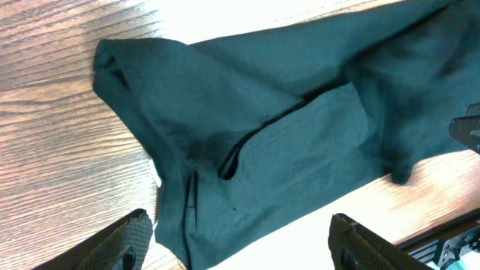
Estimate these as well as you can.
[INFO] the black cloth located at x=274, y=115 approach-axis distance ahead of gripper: 15 centimeters.
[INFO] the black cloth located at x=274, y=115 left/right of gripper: Right.
